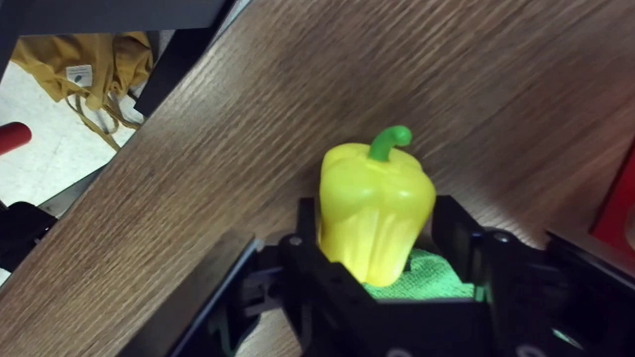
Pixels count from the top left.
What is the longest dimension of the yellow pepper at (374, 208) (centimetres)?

~6.7cm

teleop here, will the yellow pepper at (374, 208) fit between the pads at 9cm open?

yep

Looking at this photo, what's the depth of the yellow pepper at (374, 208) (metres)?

~0.147m

